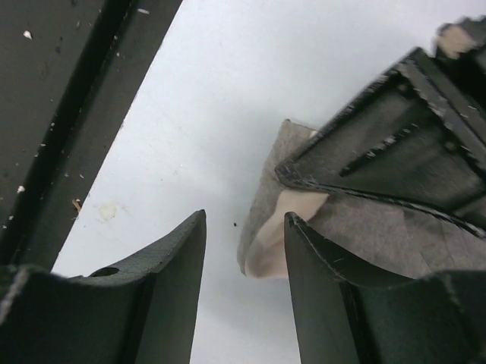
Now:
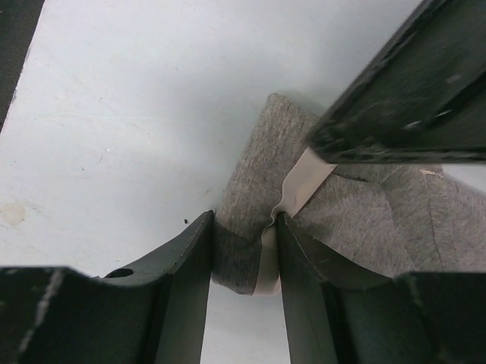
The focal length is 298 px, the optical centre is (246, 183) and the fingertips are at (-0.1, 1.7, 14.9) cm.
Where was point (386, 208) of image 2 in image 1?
[400, 214]
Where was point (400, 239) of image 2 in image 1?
[415, 244]
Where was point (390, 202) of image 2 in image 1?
[403, 209]
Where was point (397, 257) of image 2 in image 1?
[413, 260]
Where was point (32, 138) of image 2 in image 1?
[129, 155]
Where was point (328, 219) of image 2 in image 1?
[352, 226]
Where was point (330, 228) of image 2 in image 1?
[353, 234]
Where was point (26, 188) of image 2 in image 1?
[120, 192]
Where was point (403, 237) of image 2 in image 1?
[418, 243]
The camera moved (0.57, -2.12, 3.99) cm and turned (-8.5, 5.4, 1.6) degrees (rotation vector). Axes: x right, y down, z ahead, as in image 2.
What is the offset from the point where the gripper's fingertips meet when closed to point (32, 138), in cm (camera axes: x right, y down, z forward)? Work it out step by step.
Same point in image 1: (129, 155)
Lens distortion: small
Without the rotation = (129, 155) rotated by (8.5, -5.4, -1.6) degrees = (90, 111)
Shift in x = 90 - 32 = 58 px
Pixels from centre = 90 - 246 = -156 px
Depth = (focal length · move right - pixels from centre · move ahead) / shift = (298 · 0.57 - (-156) · 3.99) / 58 = (169.86 - (-622.44)) / 58 = 792.3 / 58 = 13.7 cm
Right of the camera ≈ -10.0 cm
Down from the camera ≈ -2.1 cm
From the fingertips = (right, down, depth) - fingertips = (-10.0, -2.1, 13.7) - (-0.1, 1.7, 14.9) = (-9.9, -3.8, -1.2) cm
Would the fingertips close on that exact spot? no
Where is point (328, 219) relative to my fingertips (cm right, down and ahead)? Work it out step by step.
Same point in image 1: (352, 226)
Lens distortion: small
Without the rotation = (352, 226) rotated by (8.5, -5.4, -1.6) degrees = (321, 178)
Shift in y = 178 - 219 = -41 px
Pixels from centre = 178 - 183 = -5 px
Depth = (focal length · move down - pixels from centre · move ahead) / shift = (298 · (-2.12) - (-5) · 3.99) / (-41) = (-631.76 - (-19.95)) / (-41) = -611.81 / (-41) = 14.9 cm
Right of the camera = (x - centre x) · depth / focal length = (328 - 246) · 14.9 / 298 = 4.1 cm
Down from the camera = (y - centre y) · depth / focal length = (219 - 183) · 14.9 / 298 = 1.8 cm
From the fingertips = (right, down, depth) - fingertips = (4.1, 1.8, 14.9) - (-0.1, 1.7, 14.9) = (4.2, 0.1, 0.0) cm
Would the fingertips close on that exact spot? maybe
